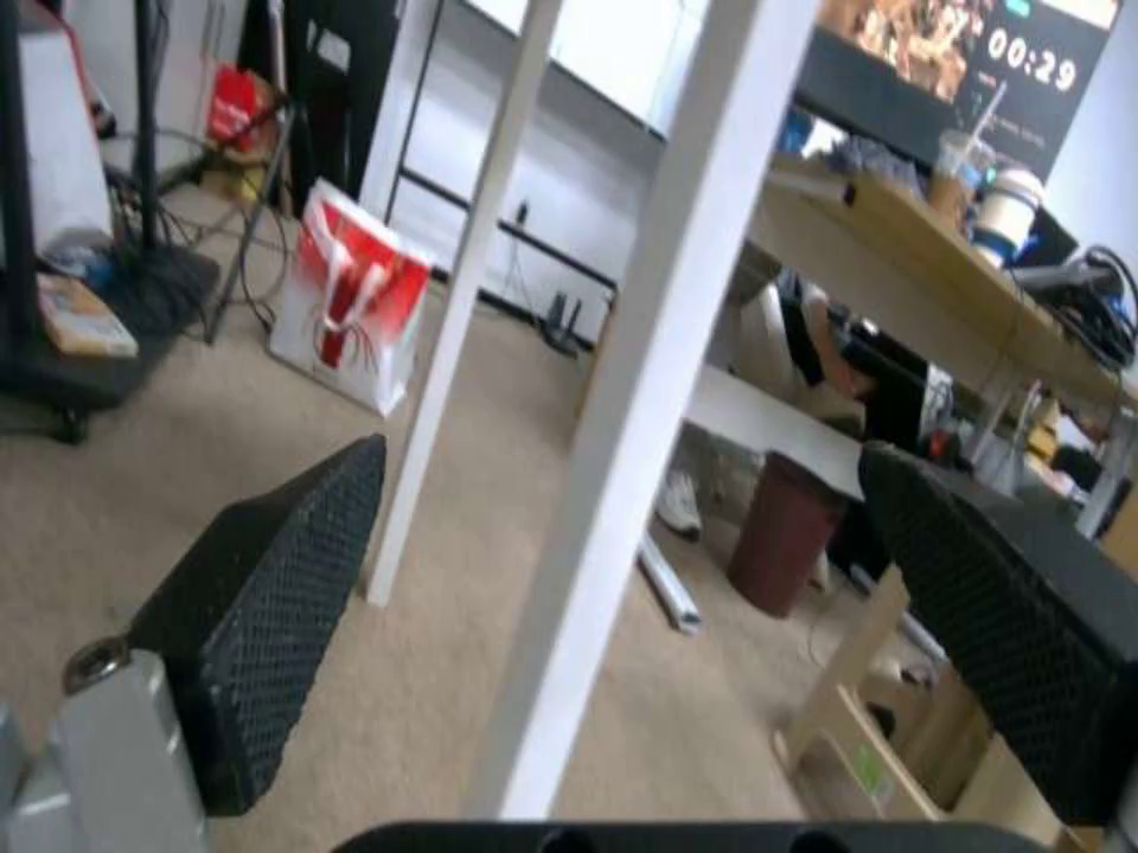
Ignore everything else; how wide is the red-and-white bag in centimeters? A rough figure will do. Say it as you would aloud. Thirty centimetres.
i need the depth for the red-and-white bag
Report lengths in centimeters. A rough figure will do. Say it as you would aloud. One hundred thirty centimetres.
